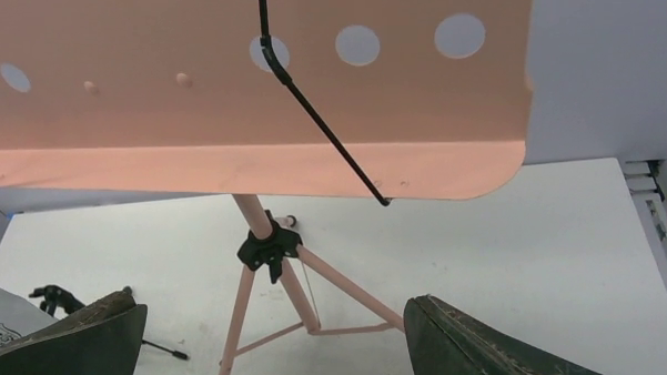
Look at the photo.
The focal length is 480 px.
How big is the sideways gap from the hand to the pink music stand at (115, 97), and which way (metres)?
0.094 m left
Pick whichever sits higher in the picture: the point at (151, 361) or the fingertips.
the fingertips
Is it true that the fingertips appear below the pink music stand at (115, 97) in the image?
yes
